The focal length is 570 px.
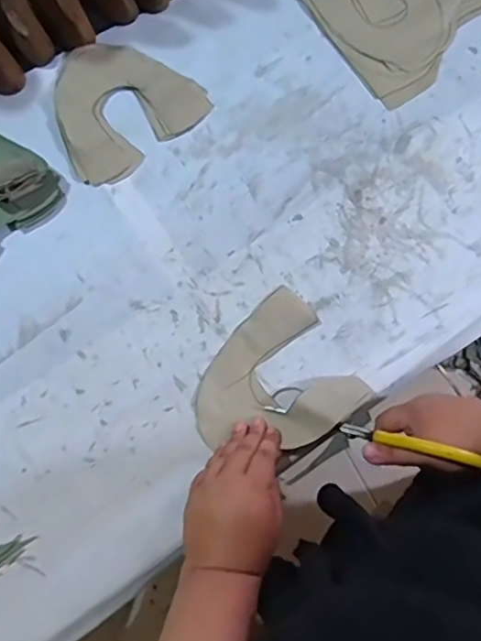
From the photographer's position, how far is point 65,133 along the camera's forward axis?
0.674 meters

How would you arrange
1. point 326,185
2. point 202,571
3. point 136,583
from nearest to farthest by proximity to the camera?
point 202,571 < point 136,583 < point 326,185

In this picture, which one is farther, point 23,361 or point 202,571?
point 23,361

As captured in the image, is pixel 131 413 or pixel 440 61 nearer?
pixel 131 413

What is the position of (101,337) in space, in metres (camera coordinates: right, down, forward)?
(-0.145, 0.016, 0.621)

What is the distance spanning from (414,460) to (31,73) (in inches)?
25.06

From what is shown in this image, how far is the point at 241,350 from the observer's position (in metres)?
0.601

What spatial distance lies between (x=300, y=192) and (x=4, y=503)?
1.434ft

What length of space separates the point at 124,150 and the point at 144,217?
0.089 meters

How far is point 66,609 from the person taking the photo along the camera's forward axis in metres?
0.552

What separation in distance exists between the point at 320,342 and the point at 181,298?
155mm

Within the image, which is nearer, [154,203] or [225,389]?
[225,389]

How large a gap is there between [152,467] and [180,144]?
0.362 meters

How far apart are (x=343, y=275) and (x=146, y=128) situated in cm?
29.6

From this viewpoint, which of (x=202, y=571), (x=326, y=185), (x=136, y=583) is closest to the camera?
(x=202, y=571)

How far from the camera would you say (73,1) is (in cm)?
69.6

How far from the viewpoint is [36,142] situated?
69.0 centimetres

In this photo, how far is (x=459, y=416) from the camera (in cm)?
50.2

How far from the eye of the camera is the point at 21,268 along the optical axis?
25.43 inches

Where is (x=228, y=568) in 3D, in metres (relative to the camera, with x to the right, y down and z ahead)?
(-0.008, 0.199, 0.487)

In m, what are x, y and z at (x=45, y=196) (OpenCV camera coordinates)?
(-0.219, -0.141, 0.655)

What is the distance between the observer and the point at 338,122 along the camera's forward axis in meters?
0.668

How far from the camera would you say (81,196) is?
0.666 metres
